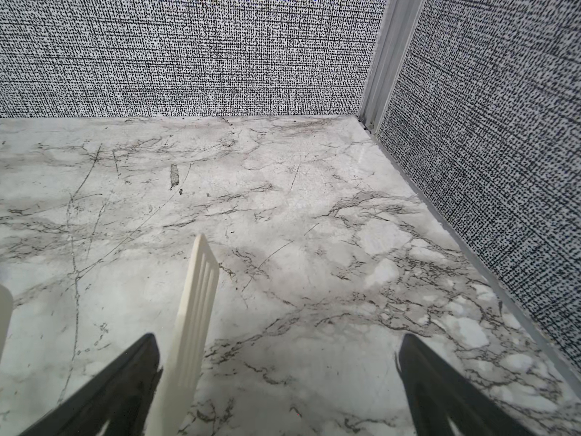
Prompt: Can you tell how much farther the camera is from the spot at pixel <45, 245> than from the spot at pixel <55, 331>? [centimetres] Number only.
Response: 4.1

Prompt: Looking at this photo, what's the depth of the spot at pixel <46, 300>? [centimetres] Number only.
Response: 17.4

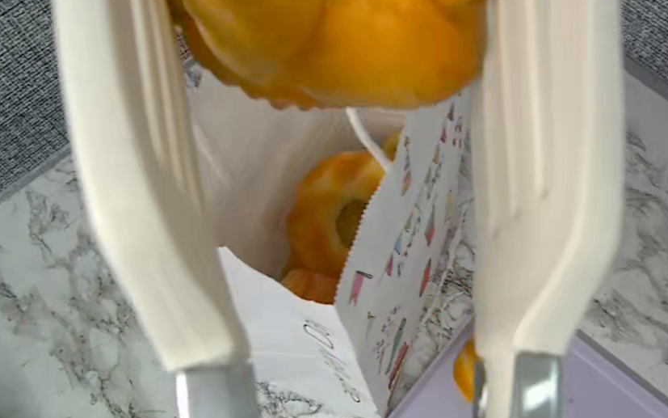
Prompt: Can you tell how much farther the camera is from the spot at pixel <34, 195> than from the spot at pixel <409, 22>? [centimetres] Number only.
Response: 54.1

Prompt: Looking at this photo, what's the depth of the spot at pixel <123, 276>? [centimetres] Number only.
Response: 5.8

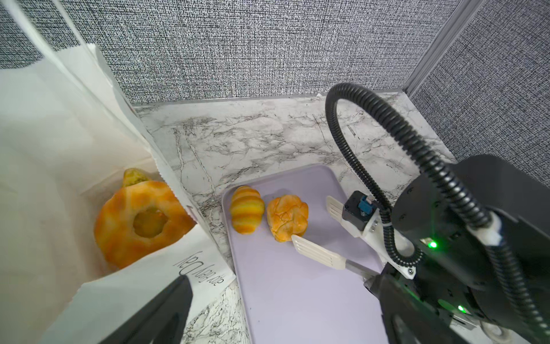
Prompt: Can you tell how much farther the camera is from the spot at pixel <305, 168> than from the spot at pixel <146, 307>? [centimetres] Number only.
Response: 40.1

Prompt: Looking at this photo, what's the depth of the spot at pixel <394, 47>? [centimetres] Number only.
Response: 60.4

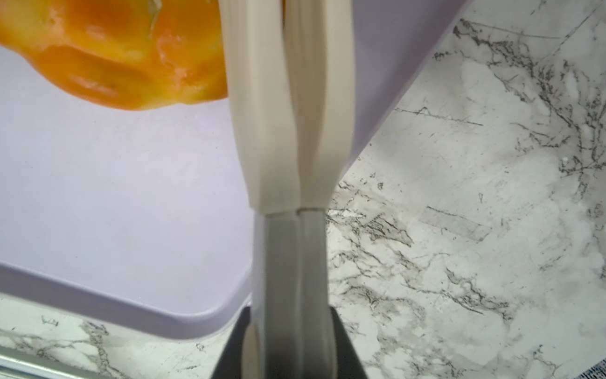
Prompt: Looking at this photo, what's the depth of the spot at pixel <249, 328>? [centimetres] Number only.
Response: 8.4

